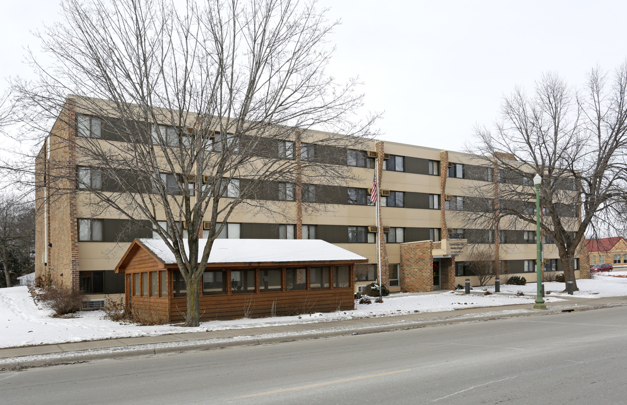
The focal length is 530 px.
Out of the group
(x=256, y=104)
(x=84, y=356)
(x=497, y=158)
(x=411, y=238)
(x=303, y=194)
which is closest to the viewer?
(x=84, y=356)

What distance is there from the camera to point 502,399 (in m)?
7.04

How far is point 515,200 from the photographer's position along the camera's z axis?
3410 cm

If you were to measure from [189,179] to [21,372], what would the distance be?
1915 centimetres

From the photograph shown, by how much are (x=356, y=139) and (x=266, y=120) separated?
3136mm

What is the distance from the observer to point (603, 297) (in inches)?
1119

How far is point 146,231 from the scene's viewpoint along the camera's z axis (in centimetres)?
2935

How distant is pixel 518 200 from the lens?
3423 centimetres

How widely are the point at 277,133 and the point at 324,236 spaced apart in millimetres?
18848

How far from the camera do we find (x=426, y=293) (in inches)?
1427

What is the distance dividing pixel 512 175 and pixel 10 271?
4637 centimetres

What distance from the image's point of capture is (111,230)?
2813 centimetres

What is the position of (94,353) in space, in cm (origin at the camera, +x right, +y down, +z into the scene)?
(-503, 345, 1217)

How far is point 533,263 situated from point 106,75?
42922 mm

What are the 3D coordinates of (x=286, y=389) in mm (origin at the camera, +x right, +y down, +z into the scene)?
(-410, 2811, 7978)

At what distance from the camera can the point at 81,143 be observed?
24.9m

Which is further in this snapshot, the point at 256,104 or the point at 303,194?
the point at 303,194

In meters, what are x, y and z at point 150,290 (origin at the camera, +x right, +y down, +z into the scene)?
(-6.18, 3.35, 20.10)

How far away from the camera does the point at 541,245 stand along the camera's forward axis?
74.7 ft

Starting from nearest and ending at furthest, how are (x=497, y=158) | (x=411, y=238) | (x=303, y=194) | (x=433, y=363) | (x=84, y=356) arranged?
(x=433, y=363) → (x=84, y=356) → (x=303, y=194) → (x=497, y=158) → (x=411, y=238)

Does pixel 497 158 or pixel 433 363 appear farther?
pixel 497 158

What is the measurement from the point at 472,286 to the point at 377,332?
91.8 ft

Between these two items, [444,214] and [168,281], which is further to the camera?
[444,214]
